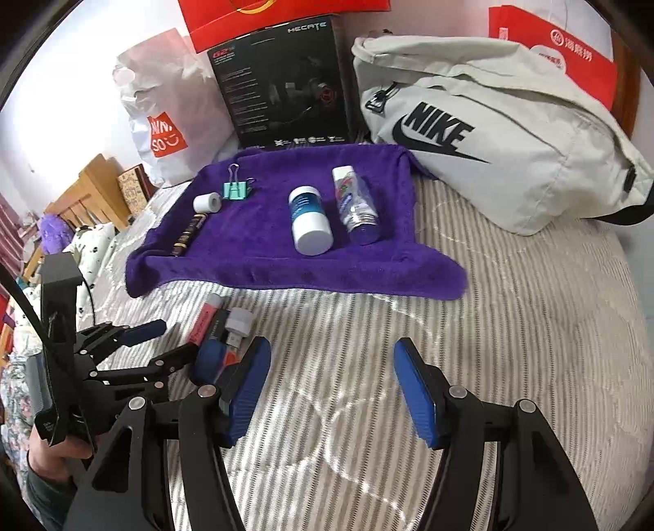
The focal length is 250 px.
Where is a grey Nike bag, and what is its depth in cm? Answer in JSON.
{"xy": [487, 113], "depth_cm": 17.7}
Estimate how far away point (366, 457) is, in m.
0.15
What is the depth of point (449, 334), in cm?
18.9
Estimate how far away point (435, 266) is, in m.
0.19
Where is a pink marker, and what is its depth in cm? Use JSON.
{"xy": [214, 301], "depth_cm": 23.5}
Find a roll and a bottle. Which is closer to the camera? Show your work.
Roll: pixel (207, 203), depth ≈ 30.9 cm
Bottle: pixel (357, 213), depth ≈ 23.5 cm
Comparison: 23.5 < 30.9
Answer: bottle
